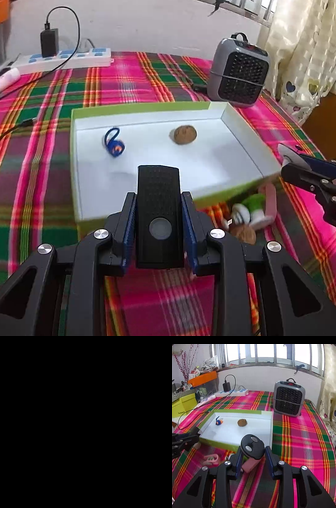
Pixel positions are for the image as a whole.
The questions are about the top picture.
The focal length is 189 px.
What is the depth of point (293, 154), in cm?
14.7
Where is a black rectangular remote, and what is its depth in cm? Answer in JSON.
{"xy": [158, 187], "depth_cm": 11.5}
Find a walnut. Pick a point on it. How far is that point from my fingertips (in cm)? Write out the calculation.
Where the fingertips would meet: pixel (157, 199), depth ≈ 13.1 cm
Walnut: pixel (185, 134), depth ≈ 23.8 cm
Forward = object depth − fingertip depth = 23.8 − 13.1 = 10.7 cm
Right of the fingertips ≈ 3.5 cm
Down from the fingertips ≈ -5.5 cm
Distance = √(forward² + right² + down²) = √(10.7² + 3.5² + (-5.5)²) = 12.5 cm
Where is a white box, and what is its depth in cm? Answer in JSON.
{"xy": [237, 128], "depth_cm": 28.0}
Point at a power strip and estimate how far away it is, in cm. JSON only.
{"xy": [63, 56], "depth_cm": 35.9}
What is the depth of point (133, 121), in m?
0.259
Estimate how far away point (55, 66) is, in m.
0.355
